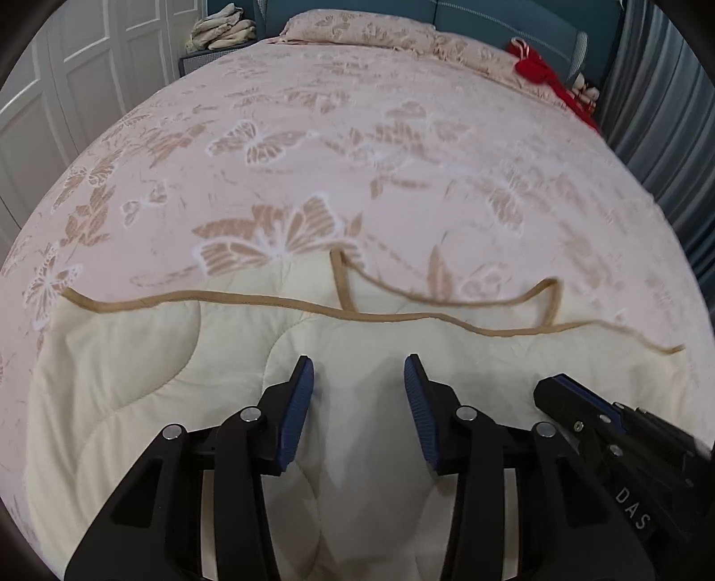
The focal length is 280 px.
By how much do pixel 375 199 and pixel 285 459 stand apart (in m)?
0.229

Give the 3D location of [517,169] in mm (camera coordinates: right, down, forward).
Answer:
(241, -182, 335)

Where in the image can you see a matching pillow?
(357, 27)

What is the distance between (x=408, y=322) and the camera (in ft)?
0.500

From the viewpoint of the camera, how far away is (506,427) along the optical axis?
0.234ft

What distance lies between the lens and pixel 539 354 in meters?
0.151

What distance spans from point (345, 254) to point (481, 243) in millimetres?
128

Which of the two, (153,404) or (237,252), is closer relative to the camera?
(153,404)

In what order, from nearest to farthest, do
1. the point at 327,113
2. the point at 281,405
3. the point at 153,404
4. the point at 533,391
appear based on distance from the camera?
the point at 281,405 → the point at 153,404 → the point at 533,391 → the point at 327,113

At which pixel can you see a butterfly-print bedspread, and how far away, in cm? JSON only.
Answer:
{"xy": [357, 156], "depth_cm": 28.7}

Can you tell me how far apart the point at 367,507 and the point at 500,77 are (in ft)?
4.591

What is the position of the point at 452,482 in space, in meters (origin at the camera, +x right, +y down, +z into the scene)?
(0.046, 0.092, 0.103)

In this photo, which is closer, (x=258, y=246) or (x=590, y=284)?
(x=258, y=246)

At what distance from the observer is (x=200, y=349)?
0.420ft

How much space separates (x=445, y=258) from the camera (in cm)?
22.0

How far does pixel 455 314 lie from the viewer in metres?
0.170

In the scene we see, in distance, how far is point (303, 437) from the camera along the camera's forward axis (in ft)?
0.367

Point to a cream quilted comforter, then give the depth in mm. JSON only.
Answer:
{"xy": [148, 380], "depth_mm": 114}

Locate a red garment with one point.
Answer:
(536, 67)

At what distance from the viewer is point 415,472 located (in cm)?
10.7

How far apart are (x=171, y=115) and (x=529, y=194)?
59.5cm
